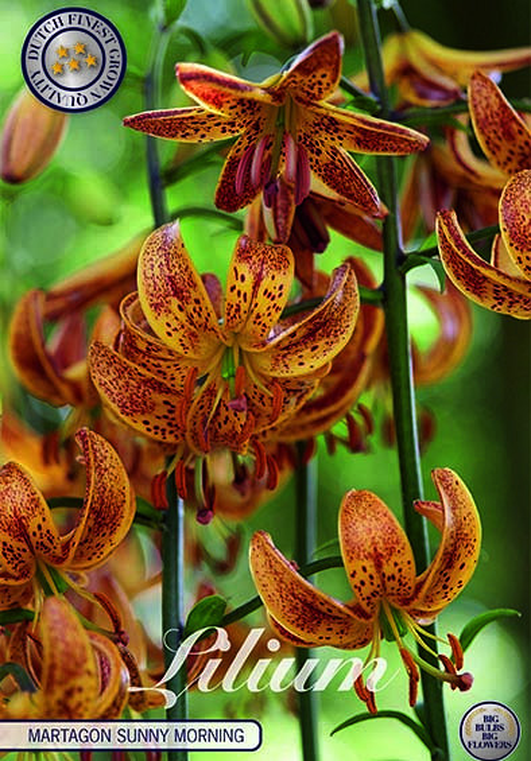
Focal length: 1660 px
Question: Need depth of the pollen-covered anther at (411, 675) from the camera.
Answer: Roughly 364 mm from the viewpoint.

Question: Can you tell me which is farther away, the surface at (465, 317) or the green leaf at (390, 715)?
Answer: I'd go with the surface at (465, 317).

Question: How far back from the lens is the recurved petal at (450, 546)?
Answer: Looks like 356 mm.

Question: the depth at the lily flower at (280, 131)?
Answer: 370 mm or so.

